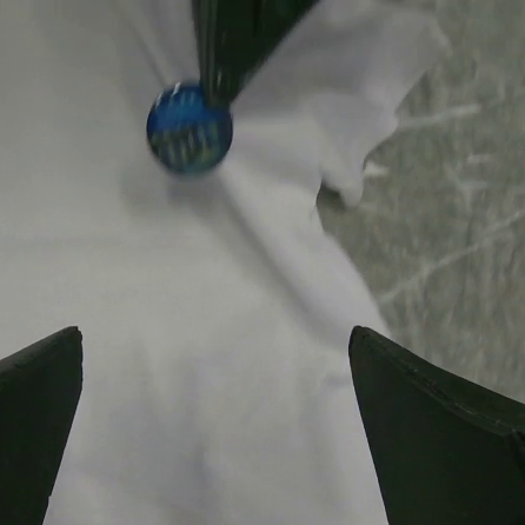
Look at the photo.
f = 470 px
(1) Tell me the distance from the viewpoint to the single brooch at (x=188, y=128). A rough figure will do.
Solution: It's roughly 22 cm from the lens.
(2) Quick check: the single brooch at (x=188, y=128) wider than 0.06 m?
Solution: no
